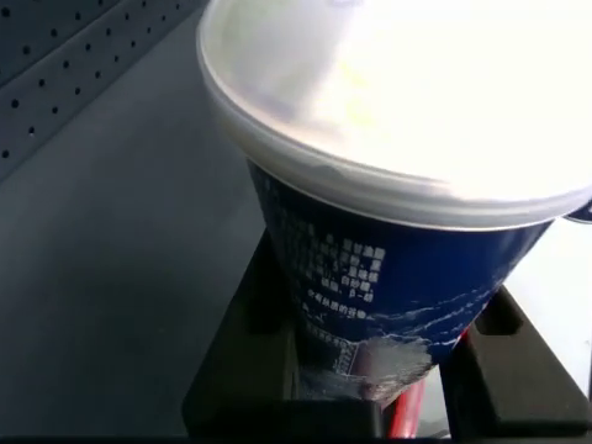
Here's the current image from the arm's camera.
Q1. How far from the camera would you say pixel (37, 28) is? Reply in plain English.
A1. In this image, the depth of pixel (37, 28) is roughly 29.7 cm.

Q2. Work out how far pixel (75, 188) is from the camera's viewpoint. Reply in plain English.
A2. Seen from the camera, pixel (75, 188) lies at a depth of 29.7 cm.

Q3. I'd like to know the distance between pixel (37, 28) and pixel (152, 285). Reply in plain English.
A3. The 3D distance between pixel (37, 28) and pixel (152, 285) comes to 19.9 cm.

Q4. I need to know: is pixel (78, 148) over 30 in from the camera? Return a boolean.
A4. False

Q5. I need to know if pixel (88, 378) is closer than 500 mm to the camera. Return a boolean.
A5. True

